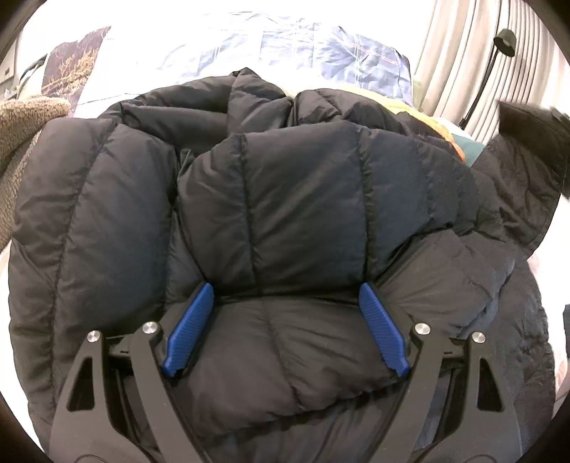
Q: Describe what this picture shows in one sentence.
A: A gripper with two black fingers and blue tips is up against a bunched-up black padded garment, with pale patterned fabric and a light curtain behind it.
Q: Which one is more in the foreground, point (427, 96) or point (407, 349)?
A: point (407, 349)
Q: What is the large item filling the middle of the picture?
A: It is a black quilted, puffy garment that looks like a jacket.
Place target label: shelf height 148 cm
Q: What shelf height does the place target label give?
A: 148 cm
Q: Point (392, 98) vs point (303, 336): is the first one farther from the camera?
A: yes
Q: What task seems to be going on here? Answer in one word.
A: Folding
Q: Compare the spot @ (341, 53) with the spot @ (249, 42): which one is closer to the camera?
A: the spot @ (249, 42)
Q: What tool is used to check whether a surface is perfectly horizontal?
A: A spirit level
